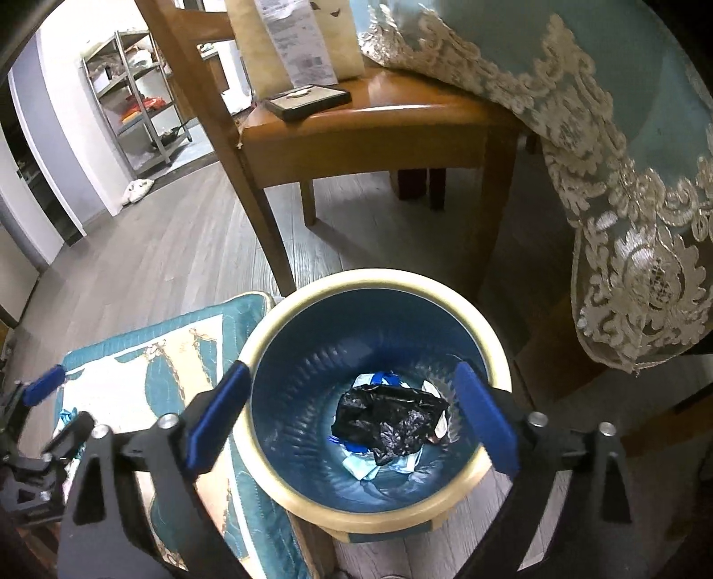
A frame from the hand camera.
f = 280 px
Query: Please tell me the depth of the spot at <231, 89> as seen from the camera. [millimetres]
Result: 923 millimetres
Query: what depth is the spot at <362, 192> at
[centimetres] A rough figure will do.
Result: 86 centimetres
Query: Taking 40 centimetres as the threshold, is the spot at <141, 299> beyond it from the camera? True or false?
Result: true
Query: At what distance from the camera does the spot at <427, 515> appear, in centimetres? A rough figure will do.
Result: 15 centimetres
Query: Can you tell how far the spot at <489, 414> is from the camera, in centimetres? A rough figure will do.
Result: 8 centimetres
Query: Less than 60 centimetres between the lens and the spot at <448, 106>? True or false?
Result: true
